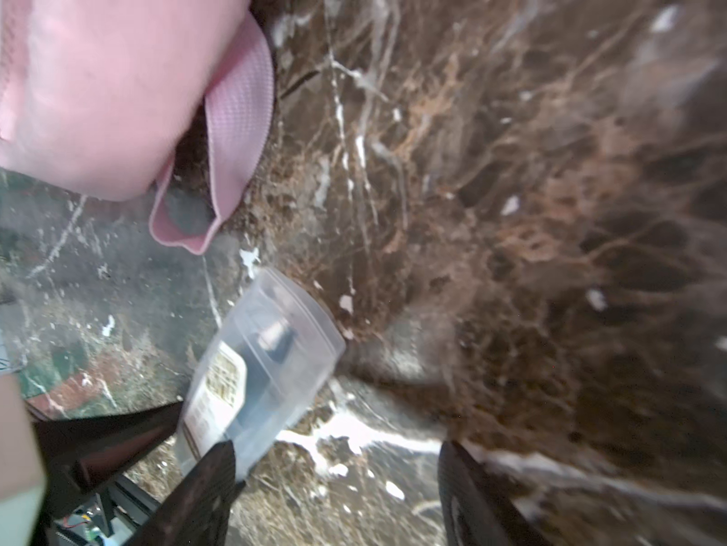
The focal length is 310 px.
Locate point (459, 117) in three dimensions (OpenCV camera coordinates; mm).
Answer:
(24, -37, 82)

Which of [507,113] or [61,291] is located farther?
[61,291]

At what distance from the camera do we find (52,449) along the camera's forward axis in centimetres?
10.8

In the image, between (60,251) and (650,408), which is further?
(60,251)

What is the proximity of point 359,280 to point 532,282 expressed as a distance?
49 millimetres

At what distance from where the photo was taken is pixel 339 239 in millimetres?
104

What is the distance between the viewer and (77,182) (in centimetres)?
10.2

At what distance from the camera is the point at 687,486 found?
73mm

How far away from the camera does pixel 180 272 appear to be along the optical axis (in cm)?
15.5

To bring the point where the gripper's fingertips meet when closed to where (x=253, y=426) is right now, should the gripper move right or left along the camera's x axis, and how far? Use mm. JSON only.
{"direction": "left", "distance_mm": 33}

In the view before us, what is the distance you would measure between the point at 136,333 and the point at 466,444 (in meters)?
0.212

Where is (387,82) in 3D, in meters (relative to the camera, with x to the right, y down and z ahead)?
(0.006, -0.050, 0.088)

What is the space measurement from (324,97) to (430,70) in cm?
3.4

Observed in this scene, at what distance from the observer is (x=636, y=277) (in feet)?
0.233

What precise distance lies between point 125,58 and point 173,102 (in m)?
0.015

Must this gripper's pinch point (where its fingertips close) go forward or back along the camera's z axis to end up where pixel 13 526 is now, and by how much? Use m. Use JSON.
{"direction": "back", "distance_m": 0.039}

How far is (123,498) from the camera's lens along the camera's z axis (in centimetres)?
27.2

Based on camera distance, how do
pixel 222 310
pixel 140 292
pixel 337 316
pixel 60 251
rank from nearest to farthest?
pixel 337 316 < pixel 222 310 < pixel 140 292 < pixel 60 251

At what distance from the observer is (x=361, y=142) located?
95 mm

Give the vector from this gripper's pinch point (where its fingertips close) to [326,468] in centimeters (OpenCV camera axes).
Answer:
(-0.5, 2.4, 3.4)

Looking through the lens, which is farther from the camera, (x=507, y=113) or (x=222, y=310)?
(x=222, y=310)

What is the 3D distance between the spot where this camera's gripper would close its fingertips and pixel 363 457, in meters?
0.029

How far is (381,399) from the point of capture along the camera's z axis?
0.107 metres

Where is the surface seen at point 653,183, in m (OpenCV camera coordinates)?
(0.057, -0.017, 0.068)

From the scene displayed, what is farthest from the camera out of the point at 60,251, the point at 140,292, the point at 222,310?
the point at 60,251

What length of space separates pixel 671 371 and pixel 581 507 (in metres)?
0.040

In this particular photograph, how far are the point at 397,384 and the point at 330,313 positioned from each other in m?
0.033
